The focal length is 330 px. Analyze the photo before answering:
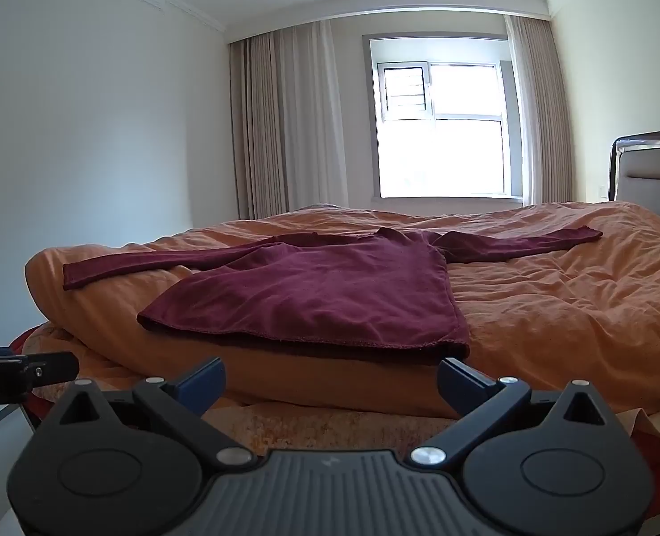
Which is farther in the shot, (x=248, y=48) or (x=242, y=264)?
(x=248, y=48)

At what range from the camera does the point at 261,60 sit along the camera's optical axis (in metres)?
2.863

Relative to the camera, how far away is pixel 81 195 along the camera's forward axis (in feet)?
4.837

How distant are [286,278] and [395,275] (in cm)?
17.3

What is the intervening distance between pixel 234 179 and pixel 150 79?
57.35 inches

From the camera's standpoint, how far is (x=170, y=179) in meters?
2.271

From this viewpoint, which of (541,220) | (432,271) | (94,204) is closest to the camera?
(432,271)

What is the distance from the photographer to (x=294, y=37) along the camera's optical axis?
2732 mm

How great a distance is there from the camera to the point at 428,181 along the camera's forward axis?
3.364 metres

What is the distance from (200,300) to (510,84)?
3703 mm

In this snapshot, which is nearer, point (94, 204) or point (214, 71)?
point (94, 204)

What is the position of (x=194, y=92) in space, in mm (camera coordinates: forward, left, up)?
(2429, 1175, 1539)

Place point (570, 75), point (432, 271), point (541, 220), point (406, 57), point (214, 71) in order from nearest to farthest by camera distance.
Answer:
1. point (432, 271)
2. point (541, 220)
3. point (570, 75)
4. point (214, 71)
5. point (406, 57)

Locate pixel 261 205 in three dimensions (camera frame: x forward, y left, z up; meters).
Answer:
(3.244, 0.688, 0.631)

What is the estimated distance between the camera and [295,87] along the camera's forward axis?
2.885 meters

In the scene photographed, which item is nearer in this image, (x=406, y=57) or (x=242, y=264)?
(x=242, y=264)

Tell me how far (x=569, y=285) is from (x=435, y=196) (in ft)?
8.846

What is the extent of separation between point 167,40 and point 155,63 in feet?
0.934

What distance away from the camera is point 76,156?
4.575 feet

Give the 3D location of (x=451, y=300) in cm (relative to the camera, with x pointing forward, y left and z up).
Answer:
(40.0, -15.4, -4.0)

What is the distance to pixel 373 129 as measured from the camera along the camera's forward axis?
290.8cm

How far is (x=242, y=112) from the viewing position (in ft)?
9.971

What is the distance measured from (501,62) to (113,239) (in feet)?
12.774
